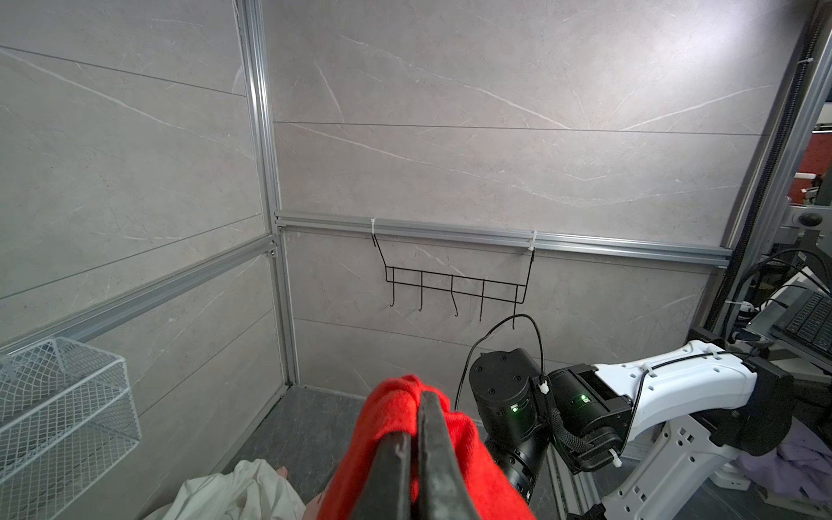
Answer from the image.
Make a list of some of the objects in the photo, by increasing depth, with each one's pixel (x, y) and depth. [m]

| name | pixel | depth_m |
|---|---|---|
| white cloth | [254, 490] | 0.519 |
| black wire hook rack | [521, 291] | 0.687 |

